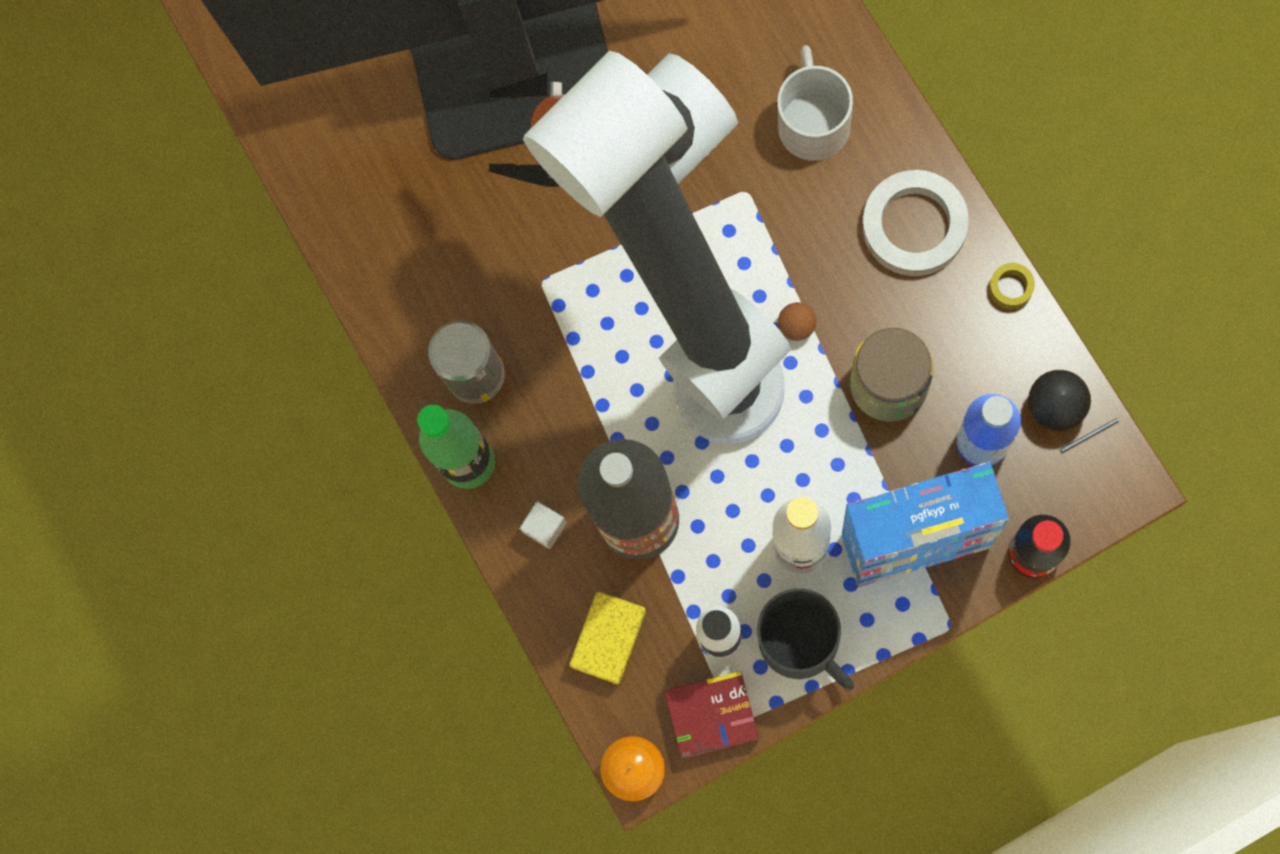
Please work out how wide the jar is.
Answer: 0.08 m
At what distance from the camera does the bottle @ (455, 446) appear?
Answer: 2.10 m
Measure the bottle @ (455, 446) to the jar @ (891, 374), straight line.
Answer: 0.46 m
